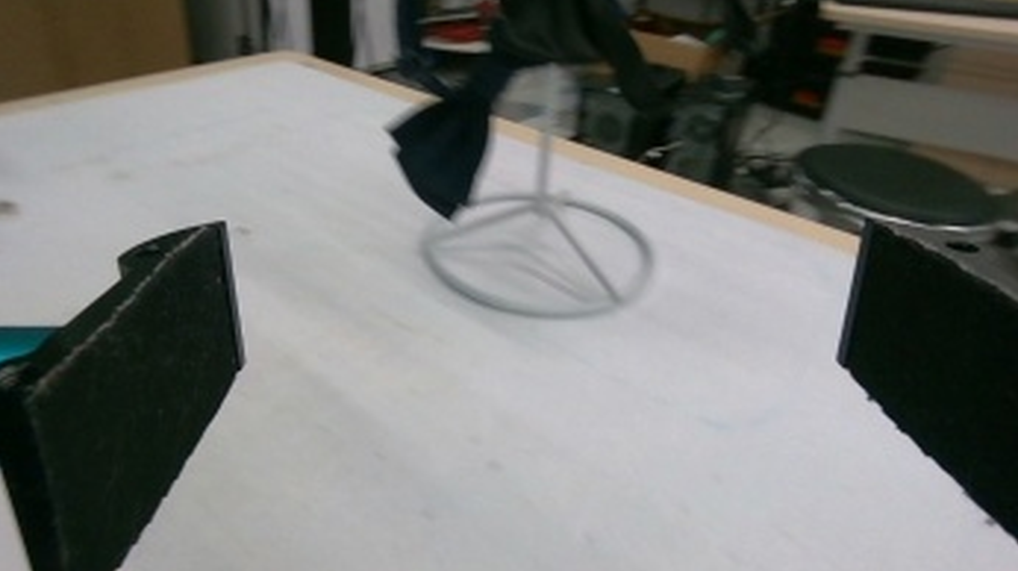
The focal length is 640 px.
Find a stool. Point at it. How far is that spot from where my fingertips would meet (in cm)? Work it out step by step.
Where the fingertips would meet: pixel (521, 257), depth ≈ 11.2 cm
Stool: pixel (863, 183), depth ≈ 106.6 cm
Ahead = object depth − fingertip depth = 106.6 − 11.2 = 95.4 cm
Right of the fingertips ≈ 64.9 cm
Down from the fingertips ≈ -6.6 cm
Distance = √(ahead² + right² + down²) = √(95.4² + 64.9² + (-6.6)²) = 115.6 cm
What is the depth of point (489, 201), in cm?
43.5
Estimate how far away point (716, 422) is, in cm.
27.2
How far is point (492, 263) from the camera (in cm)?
37.2
